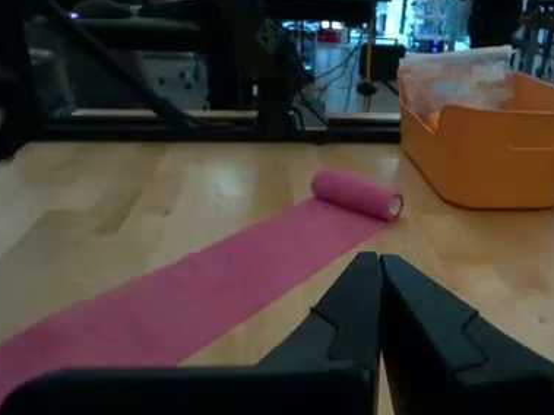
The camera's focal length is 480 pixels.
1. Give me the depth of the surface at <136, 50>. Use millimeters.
1123 millimeters from the camera.
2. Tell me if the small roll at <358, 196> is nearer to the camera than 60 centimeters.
Yes
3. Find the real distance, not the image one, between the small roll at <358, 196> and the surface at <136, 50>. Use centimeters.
Around 82.4 centimeters.
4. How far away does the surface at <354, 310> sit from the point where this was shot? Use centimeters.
Around 7.5 centimeters.
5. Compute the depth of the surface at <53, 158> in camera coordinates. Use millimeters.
667 millimeters or so.
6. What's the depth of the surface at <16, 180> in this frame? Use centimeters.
Around 60.1 centimeters.
